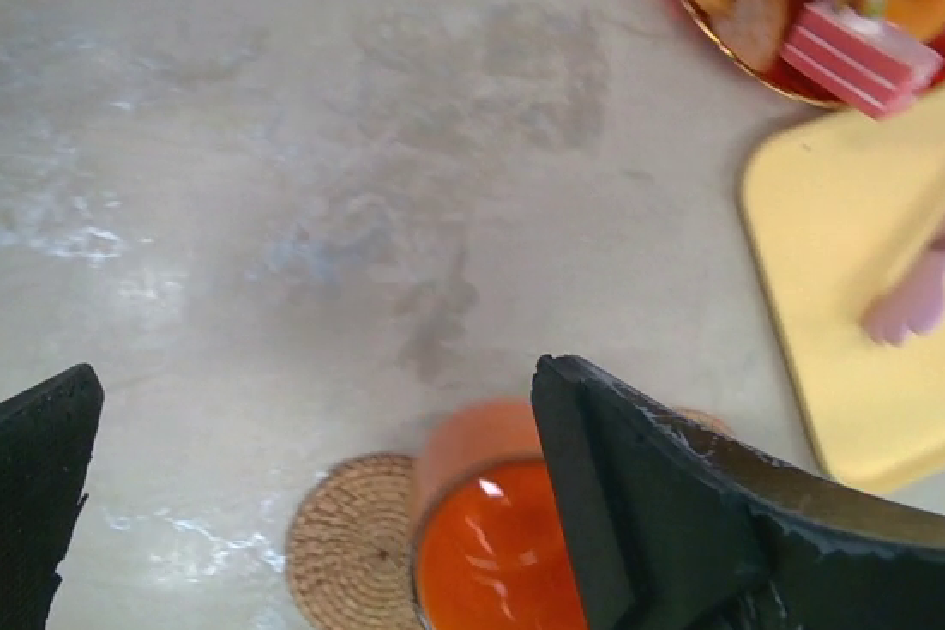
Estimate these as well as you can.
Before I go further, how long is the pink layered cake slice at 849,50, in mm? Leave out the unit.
70
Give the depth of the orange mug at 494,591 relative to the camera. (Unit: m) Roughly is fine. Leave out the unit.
0.25
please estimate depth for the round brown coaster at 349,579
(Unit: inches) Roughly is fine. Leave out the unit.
16
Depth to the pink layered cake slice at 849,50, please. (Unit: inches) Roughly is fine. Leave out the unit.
15
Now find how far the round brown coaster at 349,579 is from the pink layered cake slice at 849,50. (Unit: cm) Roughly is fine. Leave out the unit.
38
